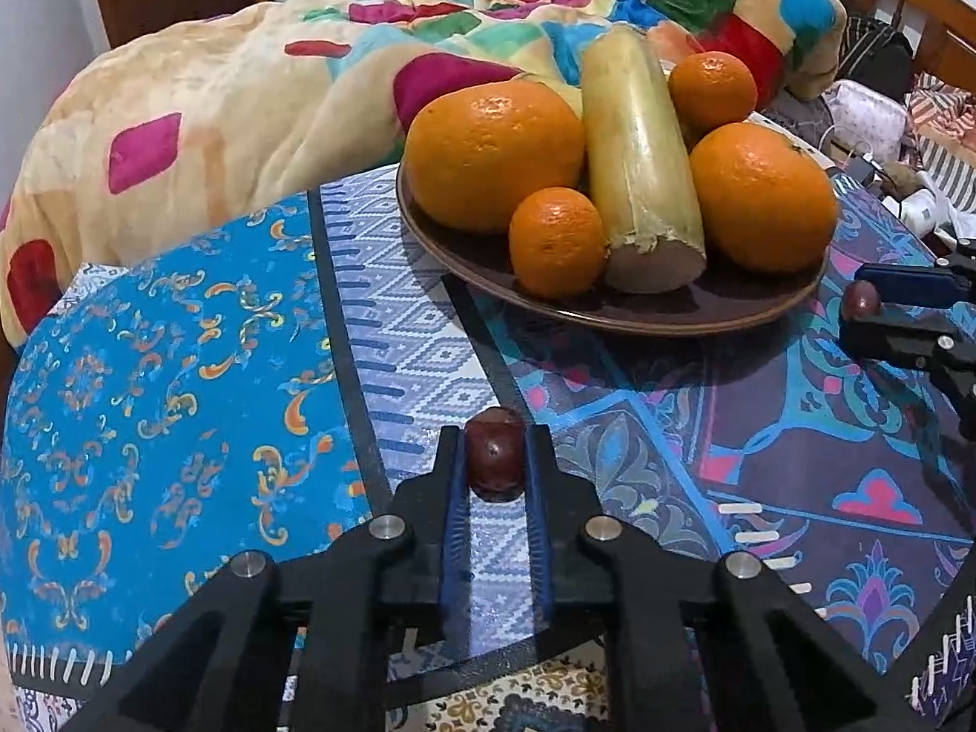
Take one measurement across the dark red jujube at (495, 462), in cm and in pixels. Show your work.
Real size ≈ 2.7 cm
Edge pixels: (493, 406), (497, 501)
Size in pixels = √((497 - 493)² + (501 - 406)²) = 95 px
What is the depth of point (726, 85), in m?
0.140
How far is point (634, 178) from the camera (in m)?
0.132
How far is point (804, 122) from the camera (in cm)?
55.7
